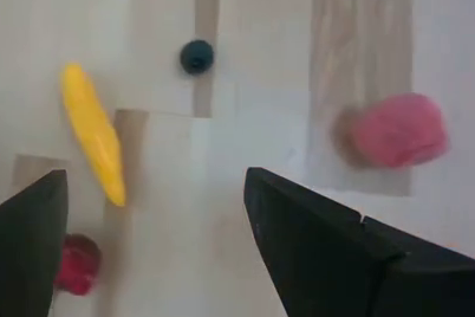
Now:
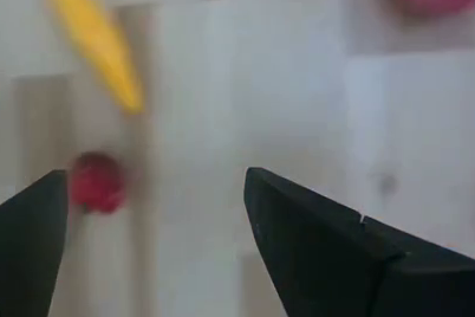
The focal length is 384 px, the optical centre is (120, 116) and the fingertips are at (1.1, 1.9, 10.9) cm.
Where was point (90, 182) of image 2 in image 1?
[70, 263]
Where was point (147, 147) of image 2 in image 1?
[124, 238]
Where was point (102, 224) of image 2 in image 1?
[73, 303]
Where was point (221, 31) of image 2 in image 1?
[204, 146]
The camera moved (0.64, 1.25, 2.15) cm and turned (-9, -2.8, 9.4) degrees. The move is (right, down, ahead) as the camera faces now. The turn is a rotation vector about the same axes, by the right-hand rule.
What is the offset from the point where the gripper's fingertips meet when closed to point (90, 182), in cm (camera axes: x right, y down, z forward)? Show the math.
Match in image 1: (70, 263)
Lens distortion: small
Corrected for the turn = (70, 263) rotated by (9, 2.8, -9.4) degrees = (109, 201)
Shift in x = 109 − 90 = 19 px
Pixels from centre = 109 − 120 = -11 px
Depth = (focal length × move right − pixels from centre × move ahead) ÷ shift = (384 × 0.64 − (-11) × 2.15) ÷ 19 = (245.76 − (-23.65)) ÷ 19 = 269.41 ÷ 19 = 14.2 cm
Right of the camera = (x − centre x) × depth ÷ focal length = (90 − 120) × 14.2 ÷ 384 = -1.1 cm
Down from the camera = (y − centre y) × depth ÷ focal length = (182 − 116) × 14.2 ÷ 384 = 2.4 cm
Offset = (right, down, depth) − fingertips = (-1.1, 2.4, 14.2) − (1.1, 1.9, 10.9) = (-2.2, 0.5, 3.3) cm
Between the fingers? no
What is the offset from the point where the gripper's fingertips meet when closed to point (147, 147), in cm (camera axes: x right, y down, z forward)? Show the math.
Match in image 1: (124, 238)
Lens distortion: small
Corrected for the turn = (124, 238) rotated by (9, 2.8, -9.4) degrees = (157, 171)
Shift in y = 171 − 147 = 24 px
Pixels from centre = 171 − 116 = 55 px
Depth = (focal length × move down − pixels from centre × move ahead) ÷ shift = (384 × 1.25 − 55 × 2.15) ÷ 24 = (480 − 118.25) ÷ 24 = 361.75 ÷ 24 = 15.1 cm
Right of the camera = (x − centre x) × depth ÷ focal length = (147 − 120) × 15.1 ÷ 384 = 1.1 cm
Down from the camera = (y − centre y) × depth ÷ focal length = (147 − 116) × 15.1 ÷ 384 = 1.2 cm
Offset = (right, down, depth) − fingertips = (1.1, 1.2, 15.1) − (1.1, 1.9, 10.9) = (0.0, -0.7, 4.2) cm
Between the fingers? no
